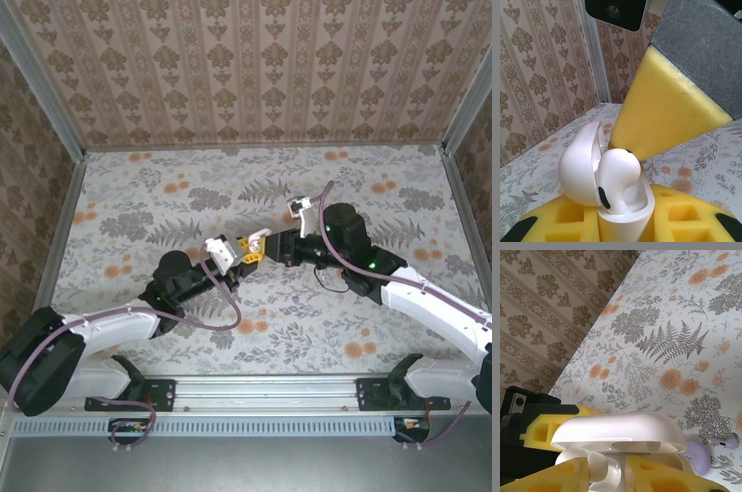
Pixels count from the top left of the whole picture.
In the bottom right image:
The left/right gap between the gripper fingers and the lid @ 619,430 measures 0.2 in right.
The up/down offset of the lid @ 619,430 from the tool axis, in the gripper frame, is 0.8 in up.
